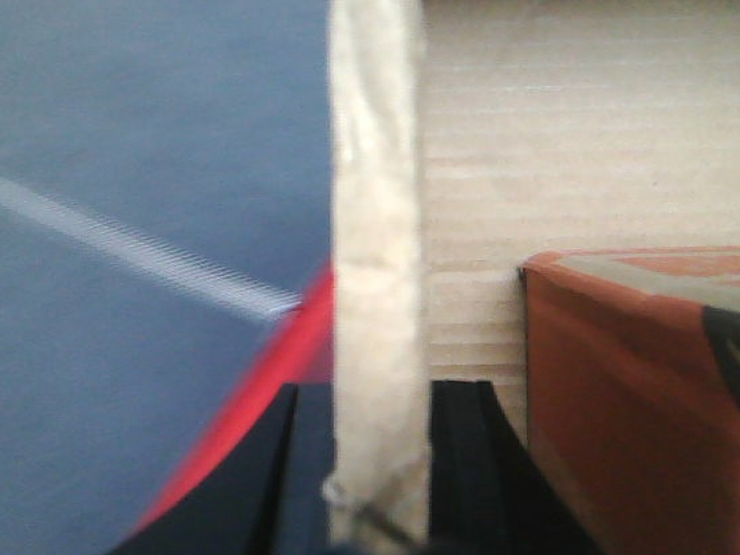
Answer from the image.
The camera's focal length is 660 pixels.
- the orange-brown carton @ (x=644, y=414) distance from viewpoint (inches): 5.4
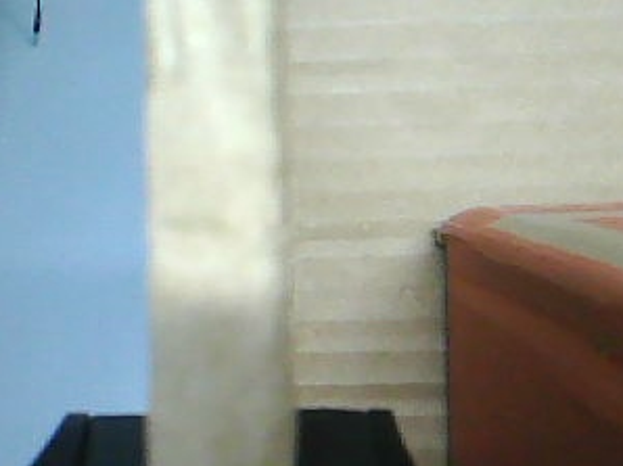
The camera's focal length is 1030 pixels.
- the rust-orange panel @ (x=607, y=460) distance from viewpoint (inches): 6.8
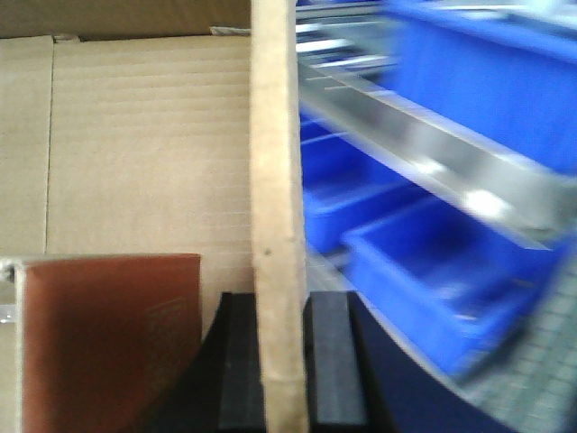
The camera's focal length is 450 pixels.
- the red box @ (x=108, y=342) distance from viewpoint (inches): 6.5
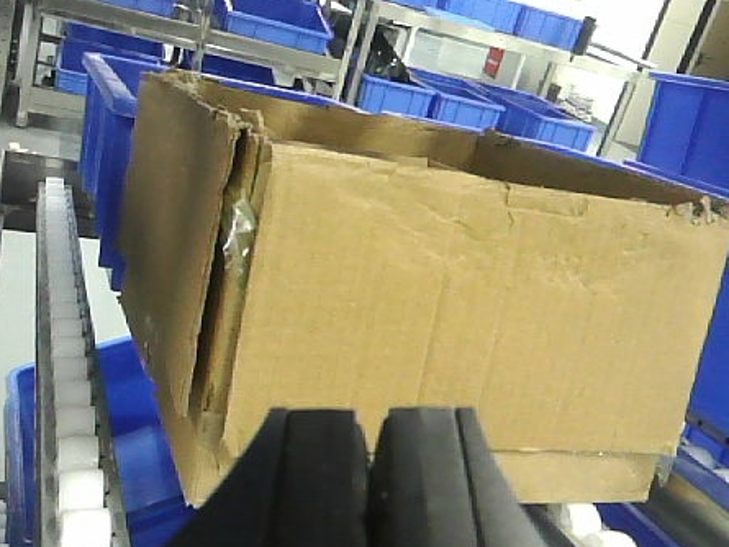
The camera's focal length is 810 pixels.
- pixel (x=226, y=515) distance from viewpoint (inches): 3.4
